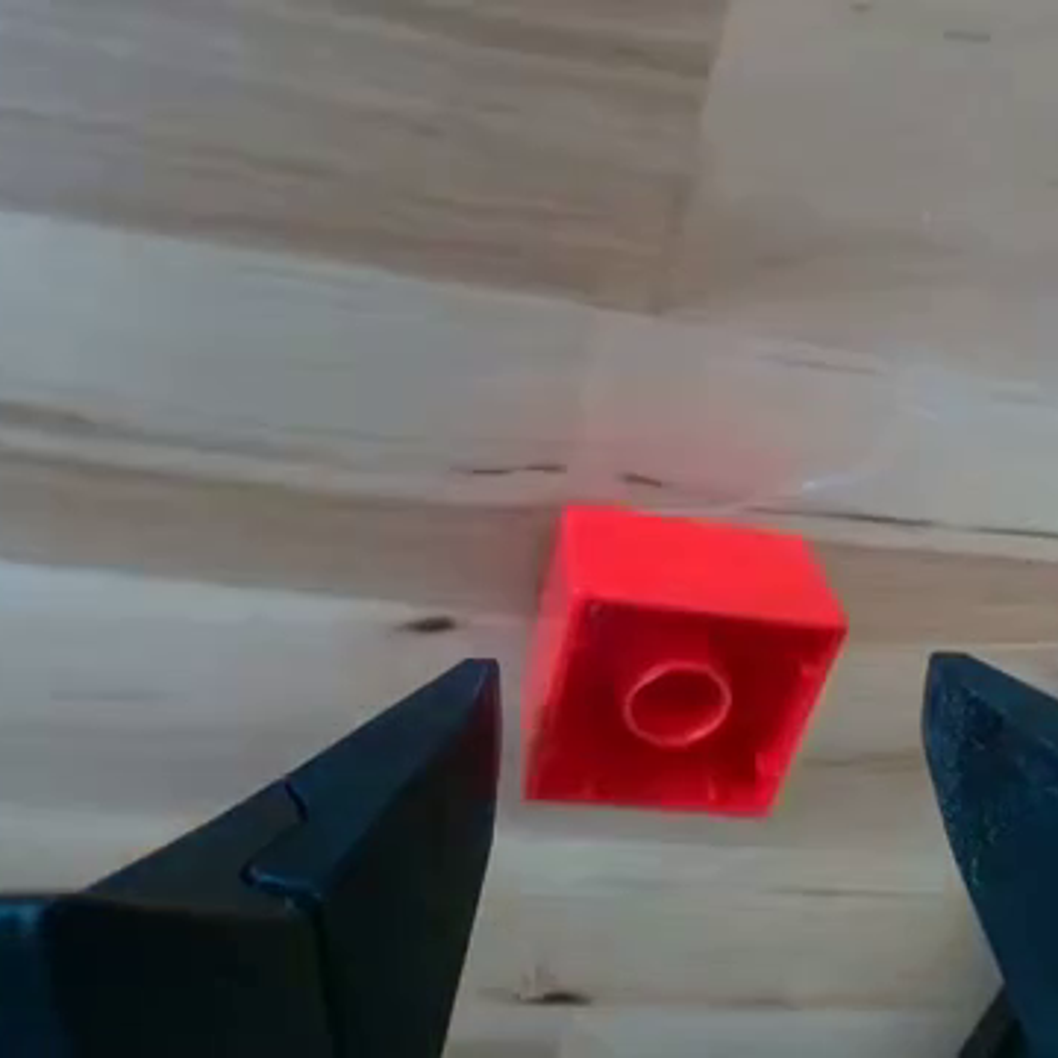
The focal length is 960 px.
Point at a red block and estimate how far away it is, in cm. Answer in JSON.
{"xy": [689, 627], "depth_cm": 10.9}
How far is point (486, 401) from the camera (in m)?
0.117
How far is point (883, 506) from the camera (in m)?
0.133
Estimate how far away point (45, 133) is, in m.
0.095
